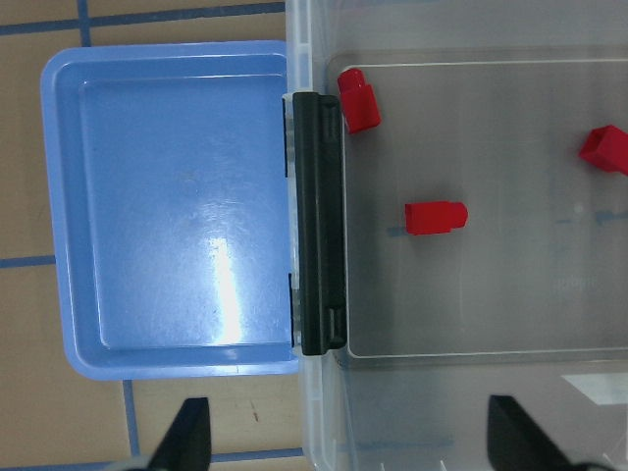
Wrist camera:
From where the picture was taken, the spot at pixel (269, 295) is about 19.3 inches away.
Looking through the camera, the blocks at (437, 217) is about 17.6 inches away.
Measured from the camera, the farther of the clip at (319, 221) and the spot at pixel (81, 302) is the spot at pixel (81, 302).
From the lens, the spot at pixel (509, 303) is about 19.3 inches away.
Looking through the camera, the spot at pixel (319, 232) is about 12.2 inches away.
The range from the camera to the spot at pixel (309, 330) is 12.4 inches.
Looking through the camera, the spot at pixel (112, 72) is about 18.0 inches away.
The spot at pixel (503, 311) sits 19.3 inches from the camera.
